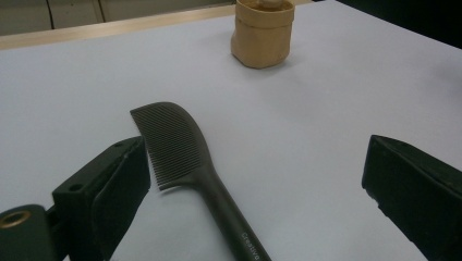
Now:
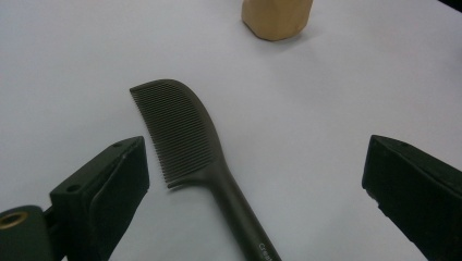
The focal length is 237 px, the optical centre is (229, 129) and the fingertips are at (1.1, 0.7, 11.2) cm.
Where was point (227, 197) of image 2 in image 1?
[215, 197]
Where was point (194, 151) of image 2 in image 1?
[185, 158]
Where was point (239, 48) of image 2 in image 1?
[228, 75]
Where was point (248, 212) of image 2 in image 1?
[234, 209]
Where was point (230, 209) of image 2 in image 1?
[217, 207]
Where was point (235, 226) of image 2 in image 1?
[222, 223]
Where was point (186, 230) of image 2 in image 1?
[176, 228]
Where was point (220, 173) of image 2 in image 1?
[208, 176]
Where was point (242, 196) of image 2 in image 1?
[229, 196]
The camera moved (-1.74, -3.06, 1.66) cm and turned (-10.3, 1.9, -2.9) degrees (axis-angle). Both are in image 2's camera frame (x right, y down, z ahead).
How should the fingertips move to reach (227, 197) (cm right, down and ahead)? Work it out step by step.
In image 1: (215, 197)
Lens distortion: small
With the camera's turn undone = (215, 197) rotated by (10.3, -1.9, 2.9) degrees = (205, 152)
Disparity in y = 152 - 197 = -45 px
Pixels from centre = 152 - 129 = 23 px
Depth = (focal length * move down - pixels from centre * move ahead) / disparity = (237 * (-3.06) - 23 * 1.66) / (-45) = (-725.22 - 38.18) / (-45) = -763.4 / (-45) = 17.0 cm
Right of the camera = (x - centre x) * depth / focal length = (227 - 229) * 17.0 / 237 = -0.1 cm
Down from the camera = (y - centre y) * depth / focal length = (197 - 129) * 17.0 / 237 = 4.9 cm
Offset = (right, down, depth) - fingertips = (-0.1, 4.9, 17.0) - (1.1, 0.7, 11.2) = (-1.2, 4.2, 5.8) cm
Between the fingers? no
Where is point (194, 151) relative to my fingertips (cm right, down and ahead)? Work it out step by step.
In image 1: (185, 158)
Lens distortion: small
With the camera's turn undone = (185, 158) rotated by (10.3, -1.9, 2.9) degrees = (177, 113)
Disparity in y = 113 - 151 = -38 px
Pixels from centre = 113 - 129 = -16 px
Depth = (focal length * move down - pixels from centre * move ahead) / disparity = (237 * (-3.06) - (-16) * 1.66) / (-38) = (-725.22 - (-26.56)) / (-38) = -698.66 / (-38) = 18.4 cm
Right of the camera = (x - centre x) * depth / focal length = (194 - 229) * 18.4 / 237 = -2.7 cm
Down from the camera = (y - centre y) * depth / focal length = (151 - 129) * 18.4 / 237 = 1.7 cm
Offset = (right, down, depth) - fingertips = (-2.7, 1.7, 18.4) - (1.1, 0.7, 11.2) = (-3.8, 1.0, 7.2) cm
Between the fingers? no
